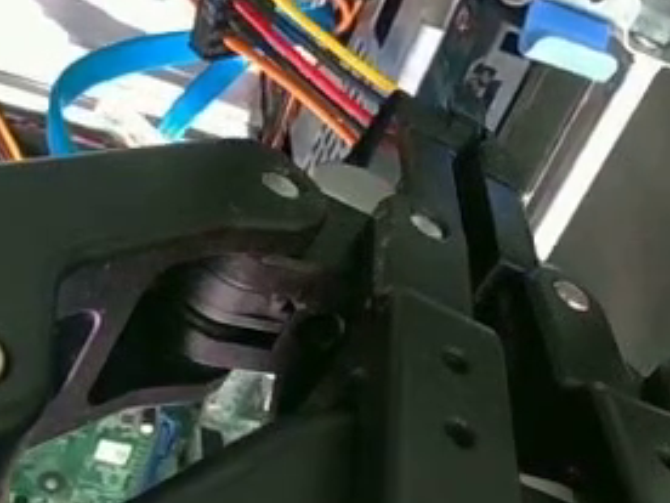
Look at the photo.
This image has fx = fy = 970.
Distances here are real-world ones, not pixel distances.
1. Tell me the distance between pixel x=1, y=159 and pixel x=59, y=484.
~19.5 centimeters
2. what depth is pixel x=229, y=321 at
~11.1 centimeters
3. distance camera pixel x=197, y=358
~10.9 centimeters
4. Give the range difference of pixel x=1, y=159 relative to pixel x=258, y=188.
~15.5 centimeters
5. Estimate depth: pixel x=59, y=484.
~41.2 centimeters
